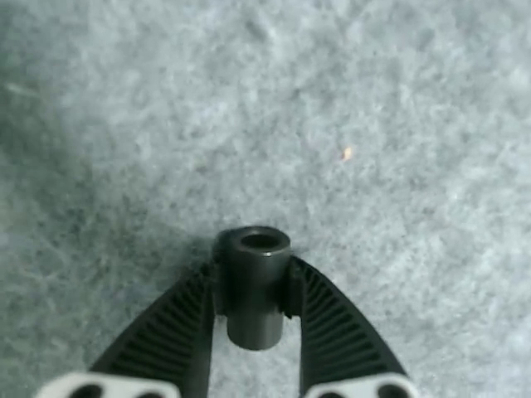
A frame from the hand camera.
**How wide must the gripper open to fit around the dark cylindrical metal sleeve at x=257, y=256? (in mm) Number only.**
17

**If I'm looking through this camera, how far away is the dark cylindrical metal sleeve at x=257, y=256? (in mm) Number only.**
101

